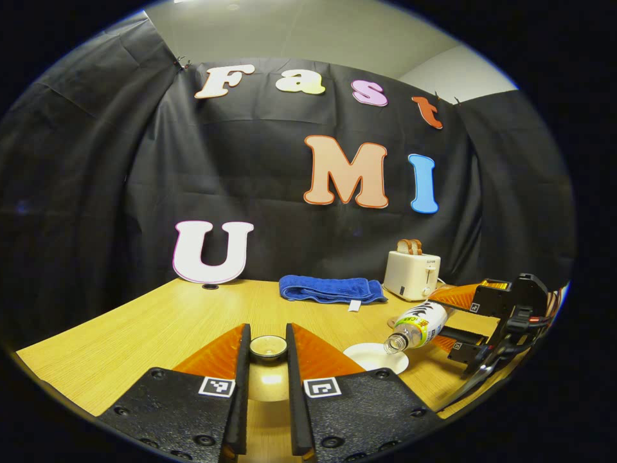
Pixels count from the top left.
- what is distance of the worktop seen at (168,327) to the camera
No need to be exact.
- That's 28 cm.
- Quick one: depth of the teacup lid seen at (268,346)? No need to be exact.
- 12 cm.
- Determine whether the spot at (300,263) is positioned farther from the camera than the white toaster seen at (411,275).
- yes
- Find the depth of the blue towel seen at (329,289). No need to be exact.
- Its depth is about 65 cm.
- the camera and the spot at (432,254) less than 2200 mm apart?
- yes
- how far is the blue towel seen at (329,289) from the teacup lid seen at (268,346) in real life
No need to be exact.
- Just about 55 cm.
